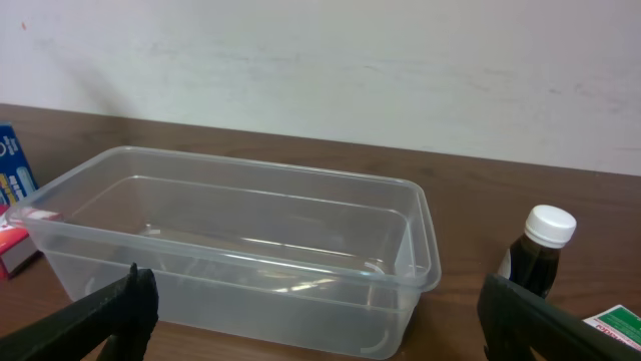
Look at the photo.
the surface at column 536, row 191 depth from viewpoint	497 millimetres
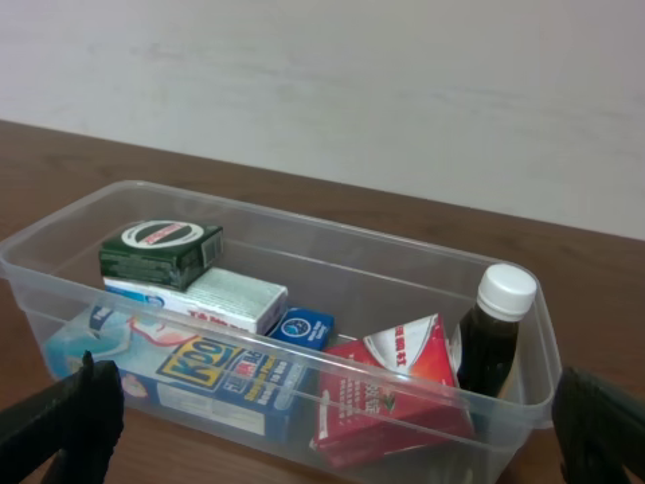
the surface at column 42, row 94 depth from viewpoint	691 millimetres
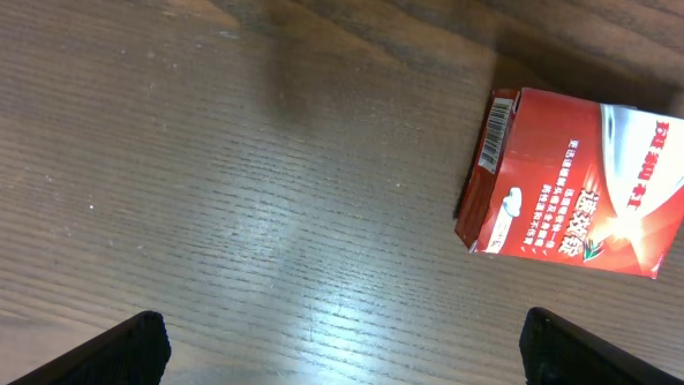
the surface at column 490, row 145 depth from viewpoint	165 millimetres
